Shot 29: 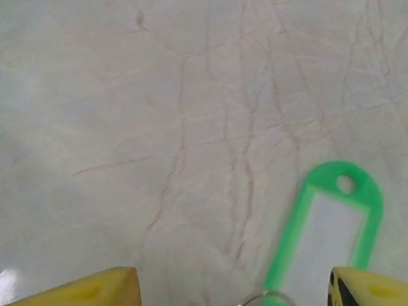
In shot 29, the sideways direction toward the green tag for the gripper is right.
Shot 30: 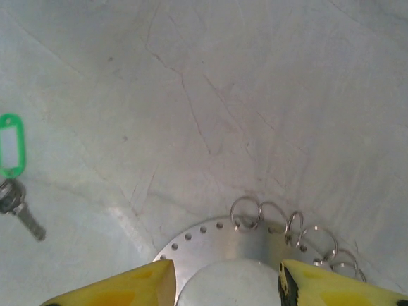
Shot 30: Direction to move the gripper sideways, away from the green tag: right.
